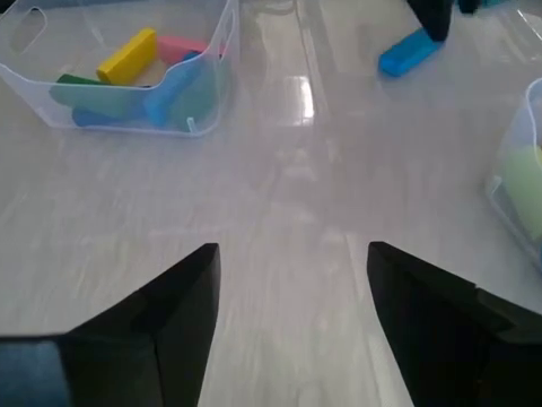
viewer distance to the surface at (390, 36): 39.7 centimetres
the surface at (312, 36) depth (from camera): 40.4 centimetres
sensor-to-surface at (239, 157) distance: 31.1 centimetres
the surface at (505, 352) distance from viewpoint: 5.6 centimetres
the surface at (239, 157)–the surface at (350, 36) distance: 20.1 centimetres
